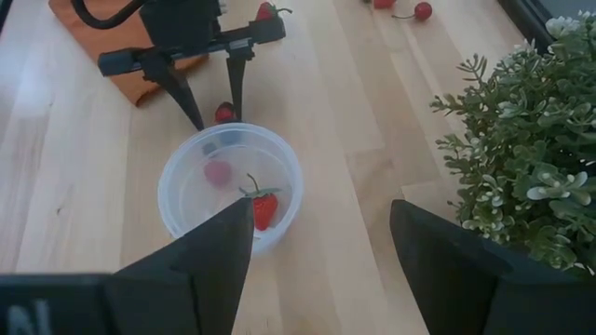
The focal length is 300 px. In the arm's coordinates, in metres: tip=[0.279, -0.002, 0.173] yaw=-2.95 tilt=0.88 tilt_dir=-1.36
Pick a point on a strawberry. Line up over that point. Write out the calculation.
Strawberry: at (264, 207)
Where the gripper would land: (316, 289)
Offset right in the image ≈ -0.047 m
Offset up in the image ≈ 0.069 m
Image right, in the arm's axes = (cos(yaw), sin(yaw)) = (cos(-2.95), sin(-2.95)) = (-0.982, -0.190)
Image up, in the arm's axes = (-sin(yaw), cos(yaw)) = (0.190, -0.982)
Move = offset right × image right + offset up × image up = -0.047 × (-0.982, -0.190) + 0.069 × (0.190, -0.982) = (0.059, -0.059) m
Target = tip + move = (0.279, -0.002) + (0.059, -0.059) = (0.338, -0.061) m
Distance to move = √(0.059² + (-0.059)²) = 0.083 m
Lined up to begin with (within 0.02 m)? 0.083 ≥ 0.02, so no
